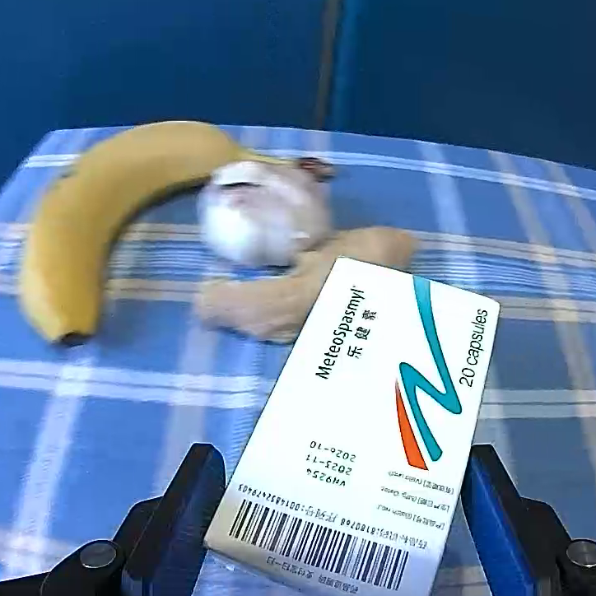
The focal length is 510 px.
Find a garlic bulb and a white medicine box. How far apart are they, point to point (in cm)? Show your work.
Garlic bulb: at (262, 221), depth ≈ 19.5 cm
White medicine box: at (366, 444), depth ≈ 11.1 cm
Gap in the image plane ≈ 7.7 cm
Depth gap = 19.5 - 11.1 = 8.4 cm
Distance = √(gap in the image plane² + depth gap²) = √(7.7² + 8.4²) = 11.4 cm
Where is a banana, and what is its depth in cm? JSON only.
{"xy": [86, 229], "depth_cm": 18.8}
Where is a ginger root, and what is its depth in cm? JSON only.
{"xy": [266, 304], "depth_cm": 18.2}
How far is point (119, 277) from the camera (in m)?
0.203
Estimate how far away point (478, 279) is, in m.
0.223
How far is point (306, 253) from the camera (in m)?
0.197
